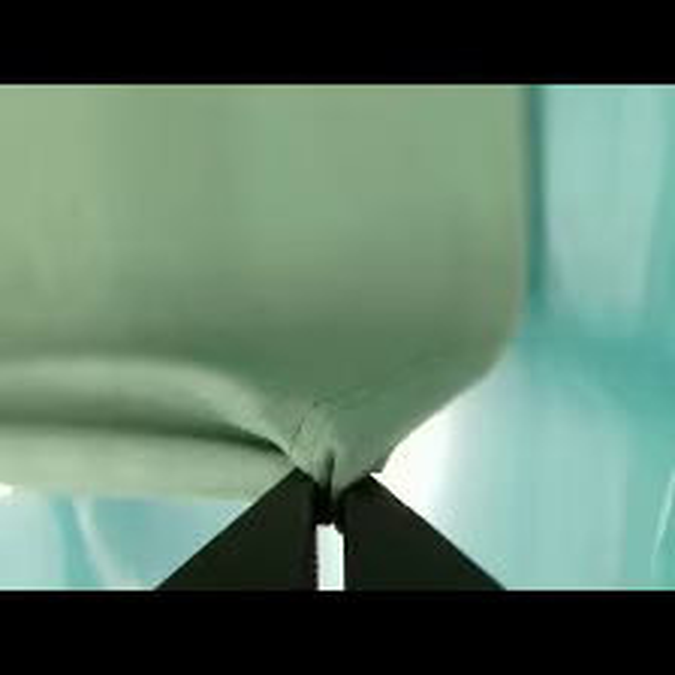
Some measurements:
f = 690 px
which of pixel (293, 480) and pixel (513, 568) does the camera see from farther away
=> Pixel (513, 568)
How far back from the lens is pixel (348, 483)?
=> Approximately 149 millimeters
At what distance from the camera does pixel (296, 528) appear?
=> Approximately 127 millimeters
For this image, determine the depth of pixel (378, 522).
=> Approximately 127 millimeters
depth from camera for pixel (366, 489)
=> Approximately 145 millimeters
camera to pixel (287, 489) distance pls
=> Approximately 146 millimeters
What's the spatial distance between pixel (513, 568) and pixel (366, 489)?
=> Approximately 187 millimeters
